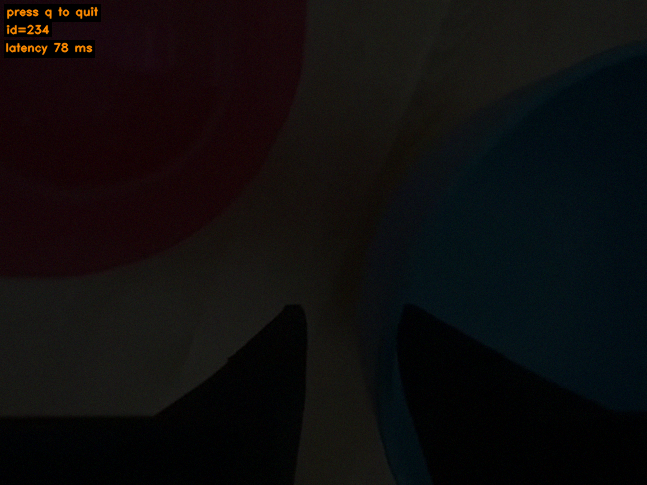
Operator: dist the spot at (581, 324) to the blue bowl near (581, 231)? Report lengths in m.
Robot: ~0.037 m.
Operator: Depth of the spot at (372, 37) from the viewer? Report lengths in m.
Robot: ~0.151 m.
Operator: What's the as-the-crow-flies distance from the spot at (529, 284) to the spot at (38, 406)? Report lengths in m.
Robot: ~0.187 m.
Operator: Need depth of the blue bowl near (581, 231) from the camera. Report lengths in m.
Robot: ~0.162 m.
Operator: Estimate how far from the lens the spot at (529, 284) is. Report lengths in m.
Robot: ~0.169 m.
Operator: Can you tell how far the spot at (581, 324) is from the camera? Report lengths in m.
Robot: ~0.169 m.
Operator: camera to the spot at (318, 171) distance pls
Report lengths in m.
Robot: ~0.159 m.
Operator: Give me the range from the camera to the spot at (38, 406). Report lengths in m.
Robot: ~0.153 m.
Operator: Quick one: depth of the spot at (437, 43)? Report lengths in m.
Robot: ~0.158 m.
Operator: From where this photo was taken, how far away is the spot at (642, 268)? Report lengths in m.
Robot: ~0.160 m.
